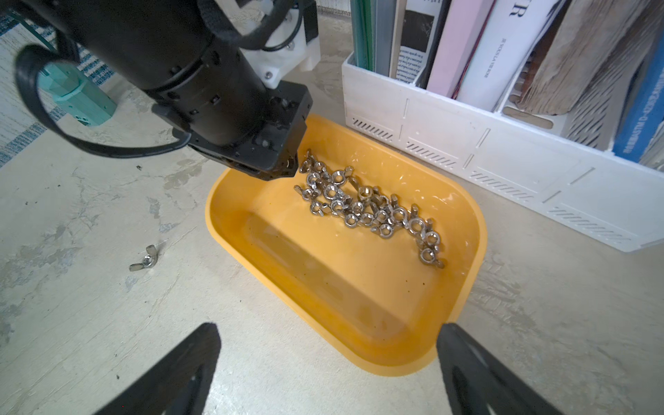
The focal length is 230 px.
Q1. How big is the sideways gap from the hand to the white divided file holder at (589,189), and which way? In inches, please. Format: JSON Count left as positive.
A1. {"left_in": -9.0}

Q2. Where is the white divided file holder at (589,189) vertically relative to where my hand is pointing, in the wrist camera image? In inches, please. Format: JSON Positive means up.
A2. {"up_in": 0.3}

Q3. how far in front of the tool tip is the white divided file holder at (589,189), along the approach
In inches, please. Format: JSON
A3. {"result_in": 5.0}

